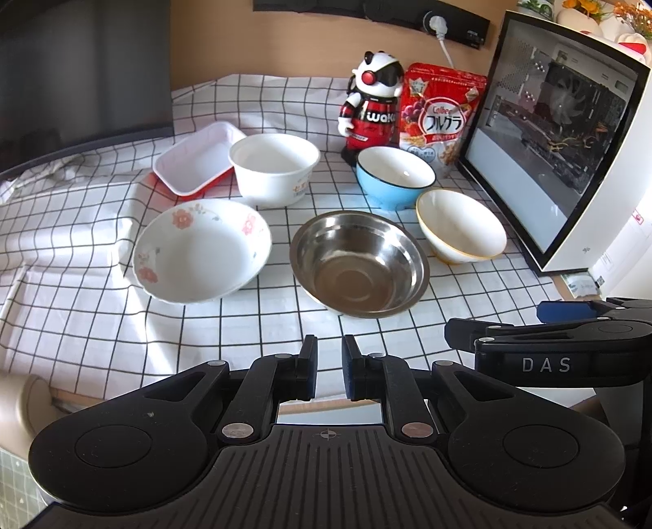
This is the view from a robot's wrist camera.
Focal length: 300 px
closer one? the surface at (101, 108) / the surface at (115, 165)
the surface at (101, 108)
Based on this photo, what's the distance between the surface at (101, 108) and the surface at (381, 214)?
roughly 21.8 inches
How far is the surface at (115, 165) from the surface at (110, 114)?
roughly 5.7 inches
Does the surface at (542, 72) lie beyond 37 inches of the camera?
no
